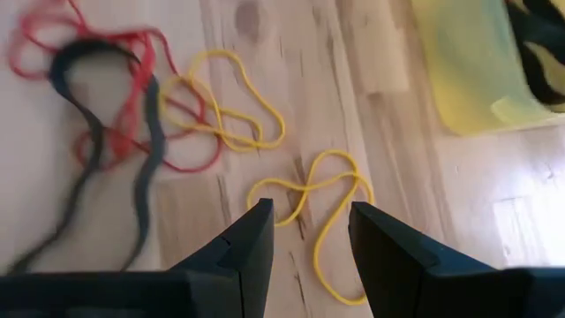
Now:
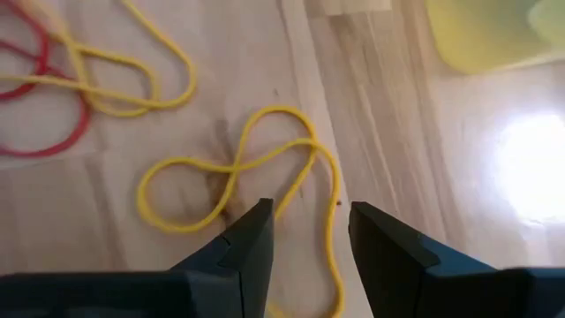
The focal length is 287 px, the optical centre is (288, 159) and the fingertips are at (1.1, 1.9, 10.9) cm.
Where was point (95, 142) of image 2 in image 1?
[223, 166]
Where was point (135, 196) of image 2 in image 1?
[244, 202]
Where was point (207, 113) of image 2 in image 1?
[290, 152]
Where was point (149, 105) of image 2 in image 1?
[256, 145]
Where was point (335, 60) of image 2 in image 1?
[371, 122]
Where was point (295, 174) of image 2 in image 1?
[344, 195]
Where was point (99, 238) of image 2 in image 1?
[221, 227]
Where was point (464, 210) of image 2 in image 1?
[459, 231]
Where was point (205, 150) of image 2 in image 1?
[288, 176]
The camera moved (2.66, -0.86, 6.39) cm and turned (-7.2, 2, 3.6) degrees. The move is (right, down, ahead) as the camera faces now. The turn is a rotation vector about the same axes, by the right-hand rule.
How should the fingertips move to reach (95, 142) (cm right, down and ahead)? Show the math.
In image 1: (223, 166)
Lens distortion: small
Corrected for the turn = (223, 166) rotated by (7.2, -2, -3.6) degrees = (212, 134)
Disparity in x = 212 - 95 = 117 px
Pixels from centre = 212 - 288 = -76 px
Depth = (focal length × move right - pixels from centre × move ahead) / disparity = (287 × 2.66 - (-76) × 6.39) / 117 = (763.42 - (-485.64)) / 117 = 1249.06 / 117 = 10.7 cm
Right of the camera = (x - centre x) × depth / focal length = (95 - 288) × 10.7 / 287 = -7.2 cm
Down from the camera = (y - centre y) × depth / focal length = (142 - 159) × 10.7 / 287 = -0.6 cm
From the fingertips = (right, down, depth) - fingertips = (-7.2, -0.6, 10.7) - (1.1, 1.9, 10.9) = (-8.3, -2.5, -0.2) cm
Between the fingers? no
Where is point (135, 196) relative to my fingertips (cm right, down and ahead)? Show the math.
In image 1: (244, 202)
Lens distortion: small
Corrected for the turn = (244, 202) rotated by (7.2, -2, -3.6) degrees = (236, 169)
Disparity in x = 236 - 135 = 101 px
Pixels from centre = 236 - 288 = -52 px
Depth = (focal length × move right - pixels from centre × move ahead) / disparity = (287 × 2.66 - (-52) × 6.39) / 101 = (763.42 - (-332.28)) / 101 = 1095.7 / 101 = 10.8 cm
Right of the camera = (x - centre x) × depth / focal length = (135 - 288) × 10.8 / 287 = -5.8 cm
Down from the camera = (y - centre y) × depth / focal length = (196 - 159) × 10.8 / 287 = 1.4 cm
From the fingertips = (right, down, depth) - fingertips = (-5.8, 1.4, 10.8) - (1.1, 1.9, 10.9) = (-6.9, -0.5, -0.1) cm
Between the fingers? no
